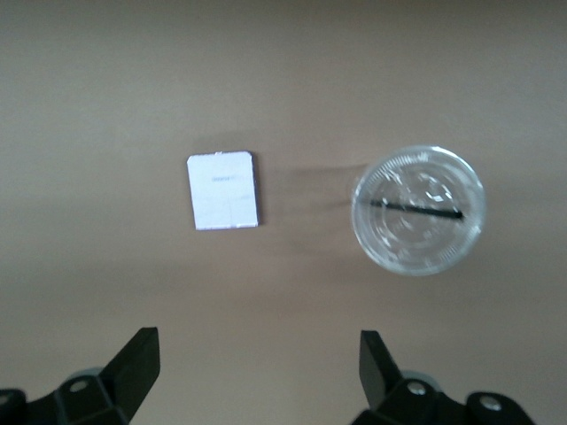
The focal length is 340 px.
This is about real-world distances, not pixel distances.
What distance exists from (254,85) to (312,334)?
306mm

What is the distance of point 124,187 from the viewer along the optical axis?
1.336 ft

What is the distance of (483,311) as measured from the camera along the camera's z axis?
41.6 cm

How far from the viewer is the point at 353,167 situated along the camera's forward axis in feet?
1.284

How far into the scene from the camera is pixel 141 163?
40.1 centimetres

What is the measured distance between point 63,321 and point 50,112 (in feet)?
0.868

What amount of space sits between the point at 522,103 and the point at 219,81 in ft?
1.093

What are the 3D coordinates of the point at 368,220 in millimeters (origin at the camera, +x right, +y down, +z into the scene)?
(63, 5, 259)

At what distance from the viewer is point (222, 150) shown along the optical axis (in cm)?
39.5

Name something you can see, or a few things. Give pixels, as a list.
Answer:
- clear cup (418, 210)

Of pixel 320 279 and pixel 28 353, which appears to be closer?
pixel 320 279

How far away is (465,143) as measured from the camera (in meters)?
0.381

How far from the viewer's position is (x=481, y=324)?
0.419 m

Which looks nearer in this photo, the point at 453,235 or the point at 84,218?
the point at 453,235

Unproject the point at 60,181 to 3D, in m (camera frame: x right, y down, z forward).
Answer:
(-0.271, -0.039, 0.409)

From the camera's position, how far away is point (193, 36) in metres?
0.373

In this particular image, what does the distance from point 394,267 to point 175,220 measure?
0.264 meters

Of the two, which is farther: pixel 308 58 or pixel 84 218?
pixel 84 218
